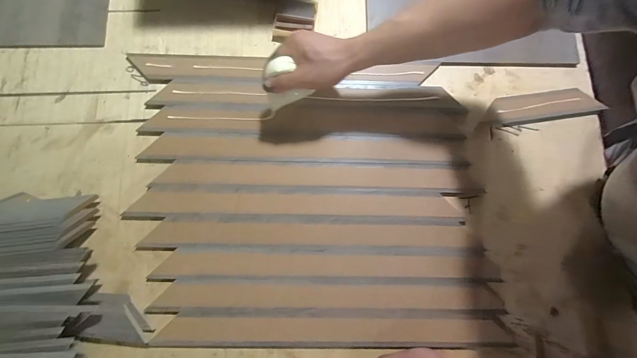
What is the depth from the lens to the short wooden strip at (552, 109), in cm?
47.3
